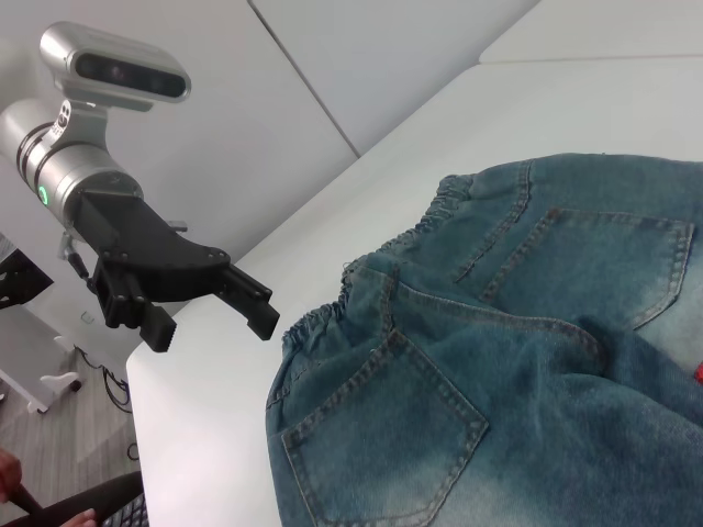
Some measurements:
Tell me how far into the scene the waistband at (328, 318) sits, measured from the camera.
Answer:
575 millimeters
Tell me how far into the scene the surface at (519, 296) sits, measured from the camera.
Answer:
463 millimeters
Tell me how far into the scene the surface at (461, 144) sits, measured from the camera.
Answer:
732 millimeters
Tell me how far into the scene the surface at (599, 504) sits, measured from the camera.
Answer:
300 millimeters
Tell me how far into the scene the surface at (152, 493) sits, measured from the camera.
Answer:
567 millimeters
Tell me how far into the scene the surface at (445, 80) sits, measured from the camera.
Answer:
933 millimeters
